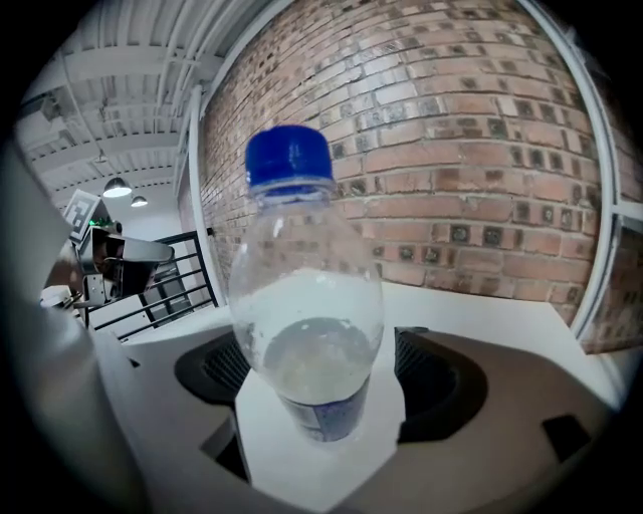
Question: Depth to the spot at pixel (198, 219), please. Answer in centimeters. Digits only.
Answer: 114.8

Question: Compute the norm of the vector from the spot at pixel (375, 127) to the spot at pixel (399, 262). Answer in centimeters. Digits only.
Answer: 36.5

Question: Which is closer to the camera if you compare the spot at pixel (375, 127) and the spot at pixel (225, 153)?
Answer: spot at pixel (375, 127)

